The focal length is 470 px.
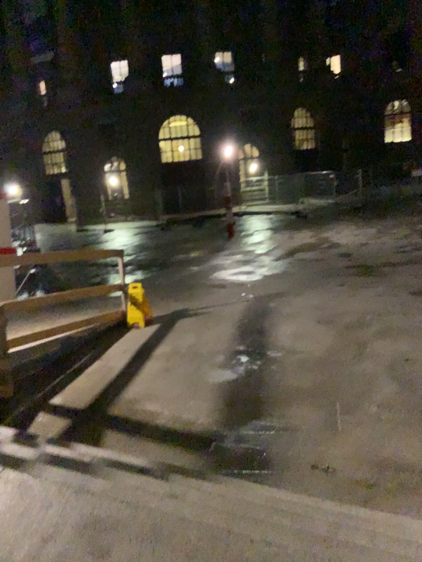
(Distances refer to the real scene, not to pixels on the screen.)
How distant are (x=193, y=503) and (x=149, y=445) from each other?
1.61 m

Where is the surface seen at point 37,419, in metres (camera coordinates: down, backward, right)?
(1.36, -4.42, -1.62)

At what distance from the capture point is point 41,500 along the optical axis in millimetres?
2055

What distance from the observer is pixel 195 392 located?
4.70m

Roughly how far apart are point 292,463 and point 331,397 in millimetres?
1101

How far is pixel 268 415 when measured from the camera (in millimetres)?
4188

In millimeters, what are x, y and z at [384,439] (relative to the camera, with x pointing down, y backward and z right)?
(1274, -3654, 1353)

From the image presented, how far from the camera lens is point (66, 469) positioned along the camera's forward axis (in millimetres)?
2615

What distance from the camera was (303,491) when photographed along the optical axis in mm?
3102

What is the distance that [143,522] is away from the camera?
73.9 inches

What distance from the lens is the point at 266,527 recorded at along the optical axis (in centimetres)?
192

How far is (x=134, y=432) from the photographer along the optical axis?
4074mm

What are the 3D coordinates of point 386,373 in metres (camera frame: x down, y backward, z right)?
(1.00, -4.78, 1.79)

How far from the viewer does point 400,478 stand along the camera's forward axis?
3201 millimetres
